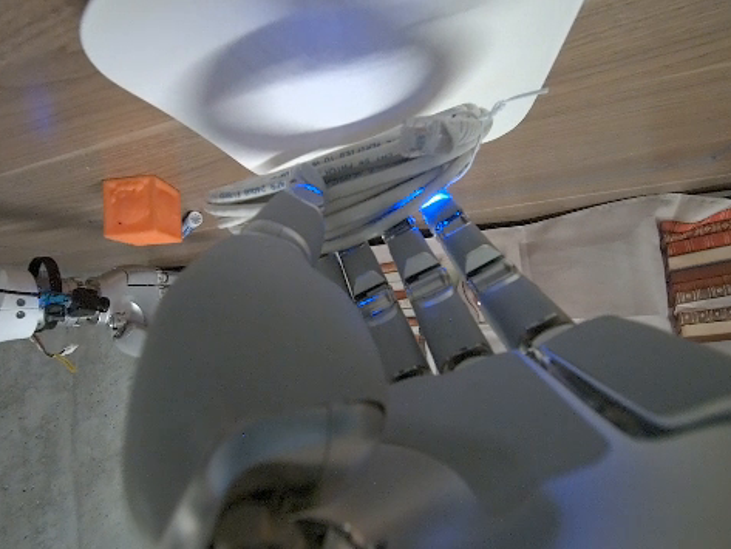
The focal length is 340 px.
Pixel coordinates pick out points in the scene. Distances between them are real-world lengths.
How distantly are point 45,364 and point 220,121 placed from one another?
0.940 metres

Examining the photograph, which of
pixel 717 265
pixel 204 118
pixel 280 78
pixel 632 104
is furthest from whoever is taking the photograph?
pixel 717 265

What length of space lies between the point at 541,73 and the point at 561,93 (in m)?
0.080

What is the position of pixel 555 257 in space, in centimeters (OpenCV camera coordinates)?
(35.6, -2.8, 71.3)

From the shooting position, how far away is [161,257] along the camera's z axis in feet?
2.556

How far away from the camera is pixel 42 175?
290 millimetres

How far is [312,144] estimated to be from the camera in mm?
257

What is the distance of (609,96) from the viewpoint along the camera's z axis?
0.942 ft

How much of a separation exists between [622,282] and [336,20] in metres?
0.678

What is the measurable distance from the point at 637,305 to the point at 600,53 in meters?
0.544

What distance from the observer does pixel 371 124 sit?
0.800 ft

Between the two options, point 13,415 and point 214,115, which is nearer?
point 214,115

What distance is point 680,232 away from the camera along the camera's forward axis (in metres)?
0.656

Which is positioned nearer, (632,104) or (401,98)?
(401,98)

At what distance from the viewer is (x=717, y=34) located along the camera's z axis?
23.1 cm

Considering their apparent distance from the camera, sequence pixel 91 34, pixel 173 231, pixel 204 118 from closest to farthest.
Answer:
pixel 91 34
pixel 204 118
pixel 173 231

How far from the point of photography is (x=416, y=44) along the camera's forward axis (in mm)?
177

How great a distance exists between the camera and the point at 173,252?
732 millimetres

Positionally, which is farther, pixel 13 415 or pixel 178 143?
pixel 13 415

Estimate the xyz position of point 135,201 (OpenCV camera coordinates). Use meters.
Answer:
(-0.230, -0.066, 0.316)

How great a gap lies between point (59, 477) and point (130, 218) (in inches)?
34.36

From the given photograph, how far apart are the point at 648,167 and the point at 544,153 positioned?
188 mm

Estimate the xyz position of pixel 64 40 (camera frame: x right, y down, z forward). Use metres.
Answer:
(-0.150, -0.106, 0.156)
